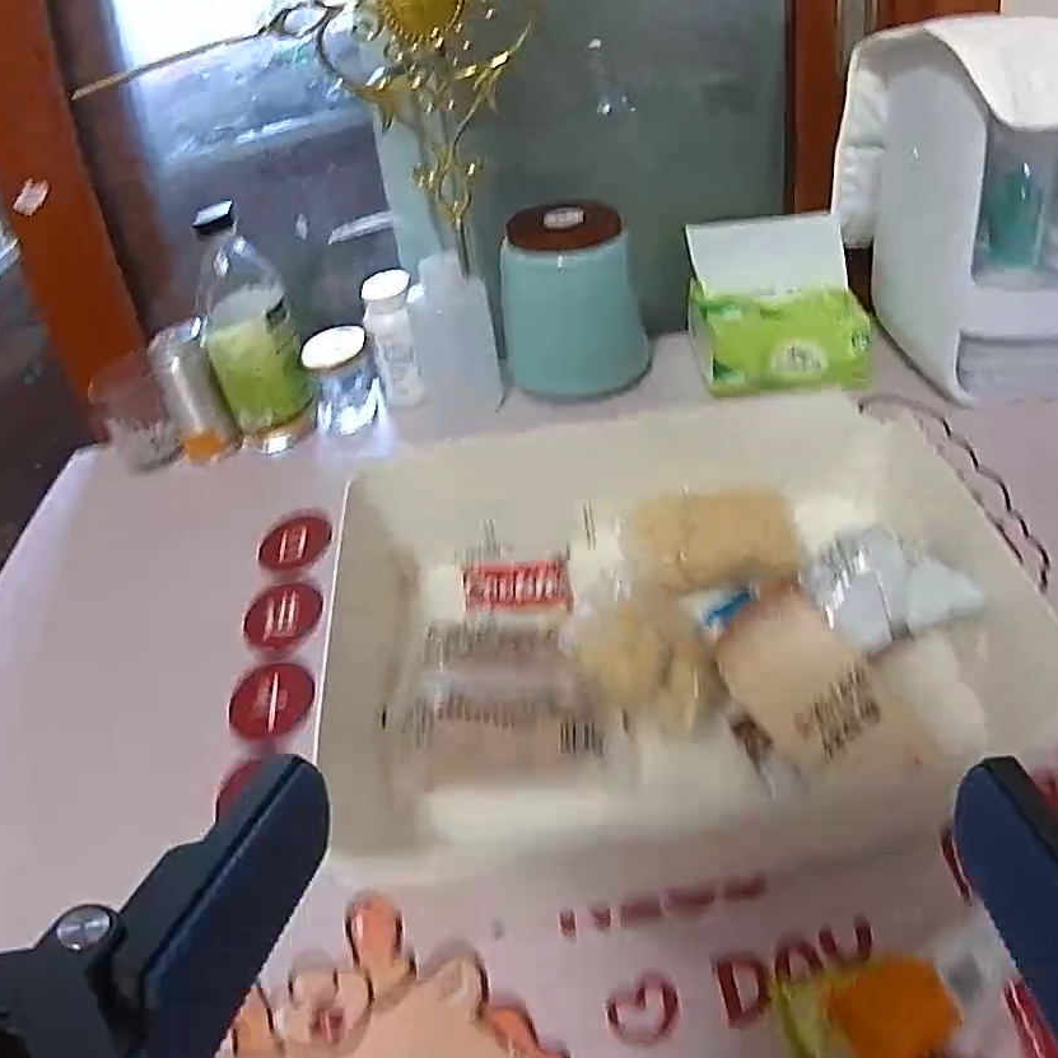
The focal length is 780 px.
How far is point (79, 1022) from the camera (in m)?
0.050
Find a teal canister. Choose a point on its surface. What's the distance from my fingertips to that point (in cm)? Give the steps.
Where the fingertips would meet: pixel (631, 750), depth ≈ 13.1 cm
Teal canister: pixel (571, 302), depth ≈ 54.8 cm
Forward = object depth - fingertip depth = 54.8 - 13.1 = 41.7 cm
Right of the fingertips ≈ -4.5 cm
Down from the fingertips ≈ -21.2 cm
Total distance = √(forward² + right² + down²) = √(41.7² + (-4.5)² + (-21.2)²) = 47.0 cm
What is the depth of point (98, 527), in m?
0.536
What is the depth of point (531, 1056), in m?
0.268
